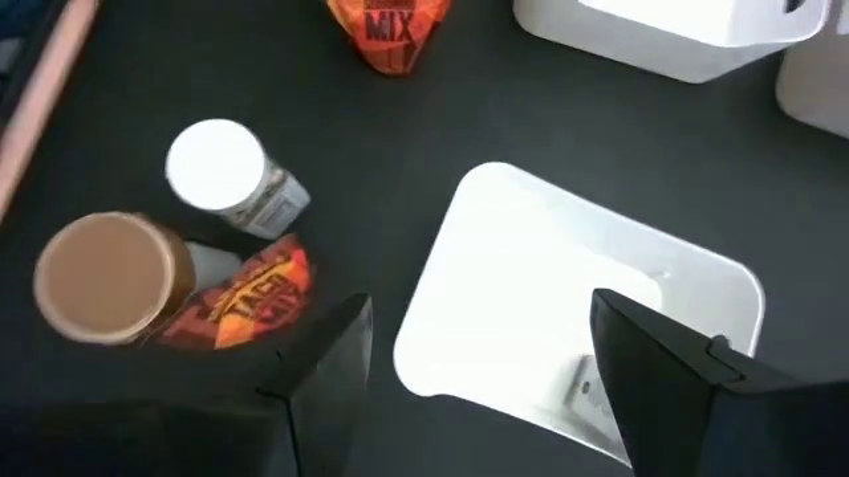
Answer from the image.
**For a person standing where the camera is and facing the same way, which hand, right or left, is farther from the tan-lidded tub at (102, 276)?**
right

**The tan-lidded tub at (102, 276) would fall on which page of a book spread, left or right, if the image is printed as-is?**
left

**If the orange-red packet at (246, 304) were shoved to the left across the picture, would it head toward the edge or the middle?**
the edge

